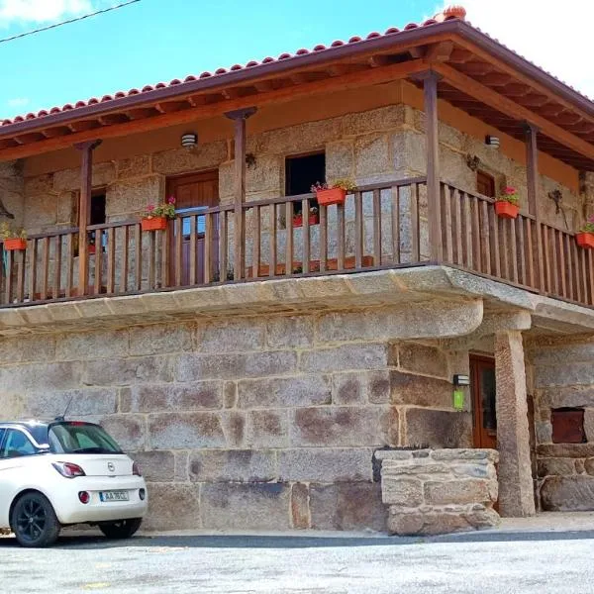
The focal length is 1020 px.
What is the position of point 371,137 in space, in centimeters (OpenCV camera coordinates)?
(86, -183, 1171)

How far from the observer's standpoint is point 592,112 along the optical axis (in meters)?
11.7

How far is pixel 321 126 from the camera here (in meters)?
12.1

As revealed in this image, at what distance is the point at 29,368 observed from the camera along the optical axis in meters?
12.9

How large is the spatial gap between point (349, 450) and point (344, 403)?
50cm

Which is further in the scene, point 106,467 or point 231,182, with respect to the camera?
point 231,182

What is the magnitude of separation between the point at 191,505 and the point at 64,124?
4559mm

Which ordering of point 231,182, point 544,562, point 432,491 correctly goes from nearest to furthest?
point 544,562
point 432,491
point 231,182

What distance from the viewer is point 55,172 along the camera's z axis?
14.1 meters

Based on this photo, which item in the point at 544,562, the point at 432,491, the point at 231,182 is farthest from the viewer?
the point at 231,182

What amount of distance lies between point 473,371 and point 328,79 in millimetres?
4192

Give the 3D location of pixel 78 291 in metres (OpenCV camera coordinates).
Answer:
(-2.54, -0.06, 11.88)

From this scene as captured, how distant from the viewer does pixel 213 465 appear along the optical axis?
1132 cm

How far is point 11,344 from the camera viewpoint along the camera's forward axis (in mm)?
13070

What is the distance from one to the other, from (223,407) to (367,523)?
2.14 meters

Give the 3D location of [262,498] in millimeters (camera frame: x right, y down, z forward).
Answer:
(-366, 2159, 10953)

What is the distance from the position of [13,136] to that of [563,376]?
24.3 feet

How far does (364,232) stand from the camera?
11594 mm

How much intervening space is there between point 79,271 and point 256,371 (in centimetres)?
243

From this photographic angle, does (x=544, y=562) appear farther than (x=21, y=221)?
No

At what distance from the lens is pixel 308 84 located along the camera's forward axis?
10.8 metres

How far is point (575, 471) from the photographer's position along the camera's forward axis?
12.7 m
